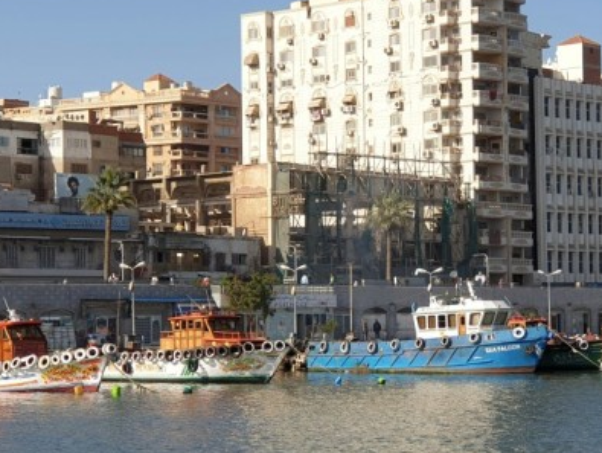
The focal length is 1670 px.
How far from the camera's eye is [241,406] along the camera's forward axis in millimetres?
75806

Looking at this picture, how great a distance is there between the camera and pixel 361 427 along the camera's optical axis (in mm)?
64203

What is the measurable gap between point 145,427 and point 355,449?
40.3 ft

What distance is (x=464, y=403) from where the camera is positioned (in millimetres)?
76186

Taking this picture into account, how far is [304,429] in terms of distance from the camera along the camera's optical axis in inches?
2507

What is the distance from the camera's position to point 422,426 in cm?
6451

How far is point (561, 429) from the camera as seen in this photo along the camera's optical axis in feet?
205

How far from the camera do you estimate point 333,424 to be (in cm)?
6558

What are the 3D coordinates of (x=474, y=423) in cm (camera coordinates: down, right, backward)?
(775, 684, -6552)

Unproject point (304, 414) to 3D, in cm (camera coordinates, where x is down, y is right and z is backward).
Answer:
(799, 13, -7121)

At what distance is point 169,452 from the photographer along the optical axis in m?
56.4

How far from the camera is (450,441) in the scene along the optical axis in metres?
58.4

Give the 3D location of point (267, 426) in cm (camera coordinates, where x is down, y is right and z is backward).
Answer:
(777, -130, -6515)
